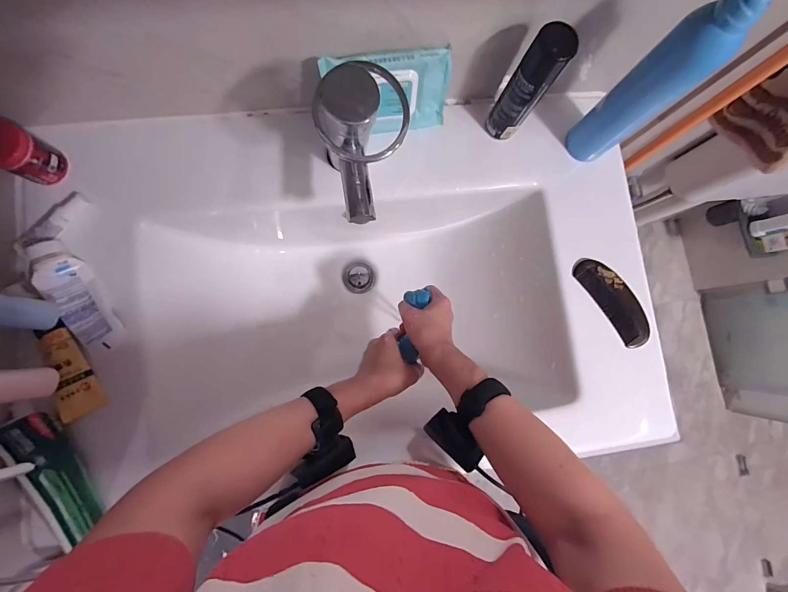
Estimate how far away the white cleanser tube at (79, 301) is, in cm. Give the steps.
Edge pixels: (33, 242), (118, 344)
Actual size ~ 16.3 cm
Size in pixels = sqrt((118 - 33)**2 + (344 - 242)**2) = 133 px
Focal length ~ 340 px
Depth = focal length * actual size / size in pixels = 340 * 16.3 / 133 = 41.7 cm
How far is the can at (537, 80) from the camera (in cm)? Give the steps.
Edge pixels: (568, 24), (494, 138)
Actual size ~ 16.8 cm
Size in pixels = sqrt((568 - 494)**2 + (138 - 24)**2) = 136 px
Depth = focal length * actual size / size in pixels = 340 * 16.8 / 136 = 42.0 cm
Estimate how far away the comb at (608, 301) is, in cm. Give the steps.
Edge pixels: (582, 258), (645, 343)
Actual size ~ 15.1 cm
Size in pixels = sqrt((645 - 582)**2 + (343 - 258)**2) = 106 px
Depth = focal length * actual size / size in pixels = 340 * 15.1 / 106 = 48.4 cm
